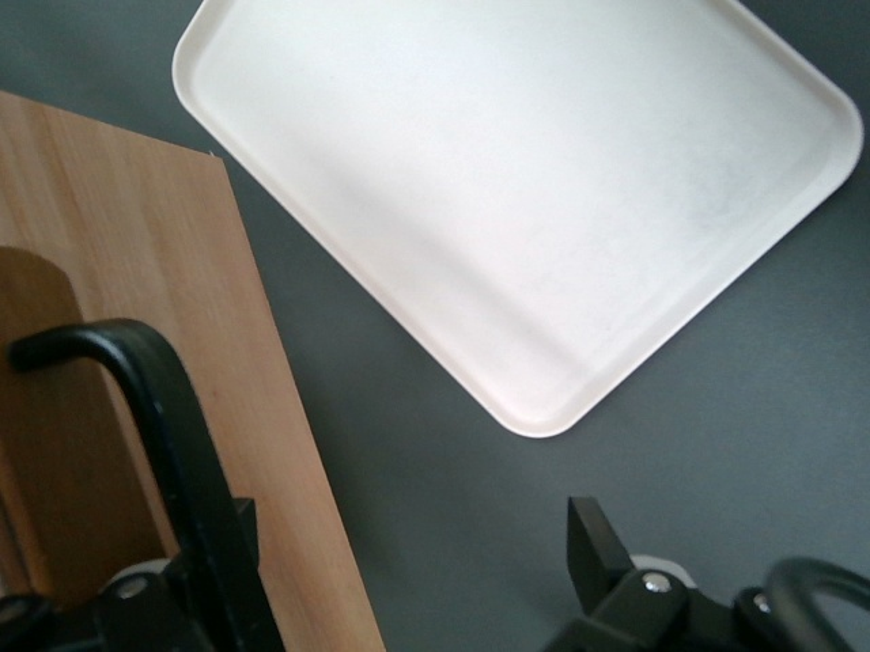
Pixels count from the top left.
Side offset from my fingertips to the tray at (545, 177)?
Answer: right: 2.9 inches
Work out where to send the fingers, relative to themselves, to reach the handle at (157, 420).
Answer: left: 1.9 inches; up: 1.6 inches; back: 1.8 inches
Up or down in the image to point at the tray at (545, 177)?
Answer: up
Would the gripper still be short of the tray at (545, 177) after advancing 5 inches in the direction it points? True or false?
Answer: true
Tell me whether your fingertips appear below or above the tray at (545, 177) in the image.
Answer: below
